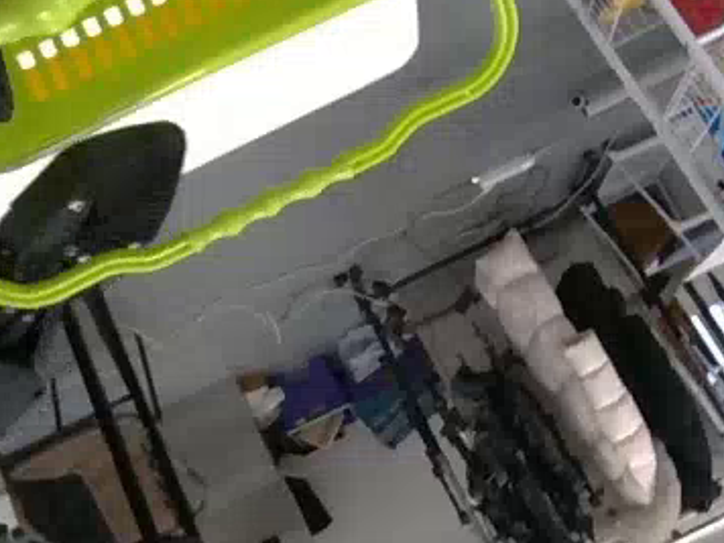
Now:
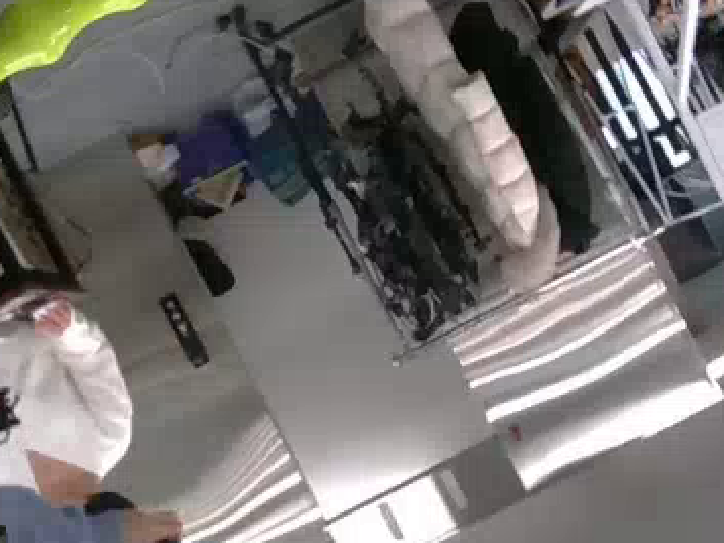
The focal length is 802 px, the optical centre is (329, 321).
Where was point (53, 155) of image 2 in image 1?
[172, 395]
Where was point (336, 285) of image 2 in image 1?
[434, 528]
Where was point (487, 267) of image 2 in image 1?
[602, 522]
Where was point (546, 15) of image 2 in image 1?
[648, 271]
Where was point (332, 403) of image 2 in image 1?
out of view
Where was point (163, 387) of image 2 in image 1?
out of view
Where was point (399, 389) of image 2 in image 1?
out of view
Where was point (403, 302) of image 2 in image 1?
out of view
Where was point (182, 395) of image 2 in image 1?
out of view
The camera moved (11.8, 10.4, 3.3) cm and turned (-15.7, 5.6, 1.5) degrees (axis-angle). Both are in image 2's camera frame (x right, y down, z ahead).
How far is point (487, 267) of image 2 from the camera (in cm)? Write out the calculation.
In image 1: (602, 522)
Lens distortion: small
With the camera's turn undone = (602, 522) rotated by (15.7, -5.6, -1.5) degrees = (512, 290)
Shift in x = 512 − 487 = 25 px
Pixels from centre = 512 − 329 = 183 px
Depth = (focal length × move right − pixels from centre × move ahead) / shift = (802 × 11.8 − 183 × 3.3) / 25 = (9463.6 − 603.9) / 25 = 8859.7 / 25 = 354.4 cm
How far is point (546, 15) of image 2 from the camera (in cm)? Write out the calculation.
In image 1: (648, 271)
Lens distortion: small
With the camera's turn undone = (648, 271) rotated by (15.7, -5.6, -1.5) degrees = (571, 39)
Shift in x = 571 − 546 = 25 px
Pixels from centre = 571 − 329 = 242 px
Depth = (focal length × move right − pixels from centre × move ahead) / shift = (802 × 11.8 − 242 × 3.3) / 25 = (9463.6 − 798.6) / 25 = 8665 / 25 = 346.6 cm
